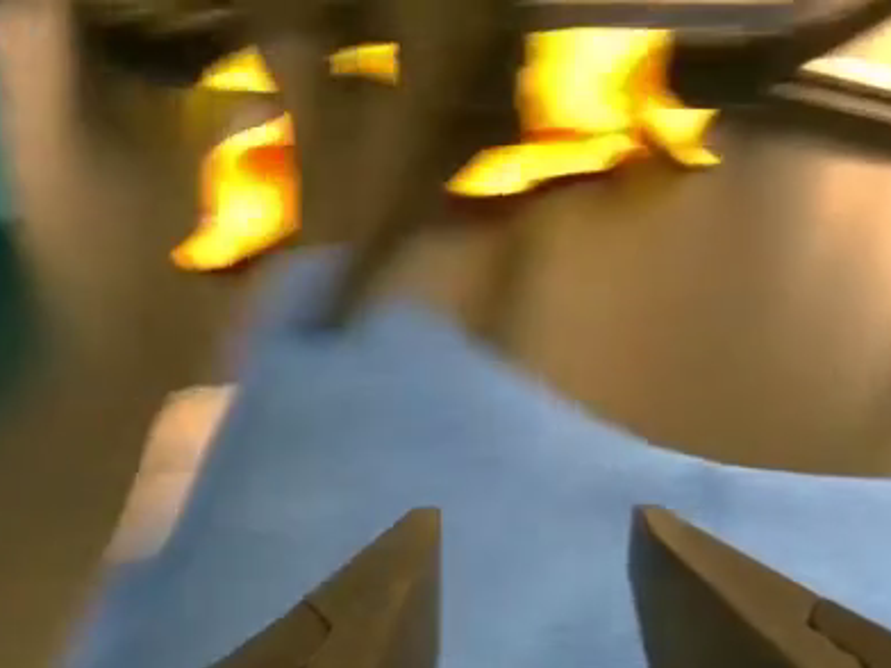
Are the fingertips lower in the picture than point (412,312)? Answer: Yes.
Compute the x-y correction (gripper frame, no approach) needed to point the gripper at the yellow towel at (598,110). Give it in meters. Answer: The in-plane displacement from the gripper axis to the yellow towel at (598,110) amounts to 0.062 m right and 0.078 m up.
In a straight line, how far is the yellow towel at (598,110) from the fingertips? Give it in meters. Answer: Measured at the fingertips, my distance to the yellow towel at (598,110) is 0.376 m.
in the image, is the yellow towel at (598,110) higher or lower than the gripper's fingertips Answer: In the image, the yellow towel at (598,110) appears higher than the gripper's fingertips.
